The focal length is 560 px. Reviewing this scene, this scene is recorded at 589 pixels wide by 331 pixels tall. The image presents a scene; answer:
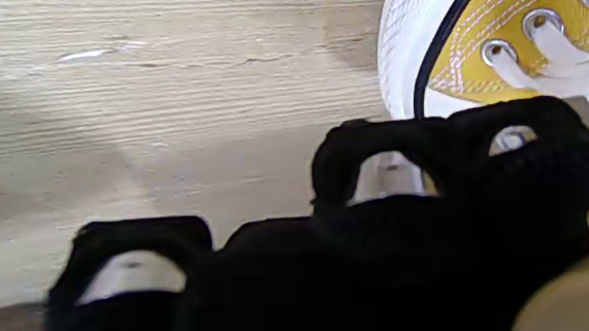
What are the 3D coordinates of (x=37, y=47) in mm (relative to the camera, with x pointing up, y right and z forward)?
(38, -81, 192)

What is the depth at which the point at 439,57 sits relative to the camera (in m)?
0.169

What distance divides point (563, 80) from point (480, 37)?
0.103 feet

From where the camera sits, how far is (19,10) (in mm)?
174

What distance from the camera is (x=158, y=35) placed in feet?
0.646

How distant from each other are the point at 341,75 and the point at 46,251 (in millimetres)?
223

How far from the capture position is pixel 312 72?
0.776 ft

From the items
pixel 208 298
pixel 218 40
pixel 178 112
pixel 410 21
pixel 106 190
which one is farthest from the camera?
pixel 106 190

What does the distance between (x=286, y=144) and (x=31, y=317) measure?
28.0 centimetres

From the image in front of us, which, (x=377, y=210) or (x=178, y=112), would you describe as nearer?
(x=377, y=210)

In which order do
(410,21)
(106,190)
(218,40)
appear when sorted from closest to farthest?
(410,21) → (218,40) → (106,190)

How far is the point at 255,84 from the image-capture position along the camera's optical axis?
0.777 feet

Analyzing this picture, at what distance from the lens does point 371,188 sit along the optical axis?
8.7 centimetres

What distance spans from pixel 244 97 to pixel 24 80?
0.081 meters

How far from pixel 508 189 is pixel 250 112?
0.601ft

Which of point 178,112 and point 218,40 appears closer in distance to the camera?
point 218,40

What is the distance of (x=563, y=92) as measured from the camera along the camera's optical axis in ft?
0.560

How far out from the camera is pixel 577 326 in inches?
2.84

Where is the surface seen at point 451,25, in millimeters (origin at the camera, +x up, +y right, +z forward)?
(41, 46, 159)

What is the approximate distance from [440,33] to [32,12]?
0.397 ft

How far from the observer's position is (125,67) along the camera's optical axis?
21.0 centimetres

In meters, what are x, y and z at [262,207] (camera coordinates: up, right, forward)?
(-0.026, -0.018, 0.370)

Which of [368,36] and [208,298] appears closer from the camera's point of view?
[208,298]
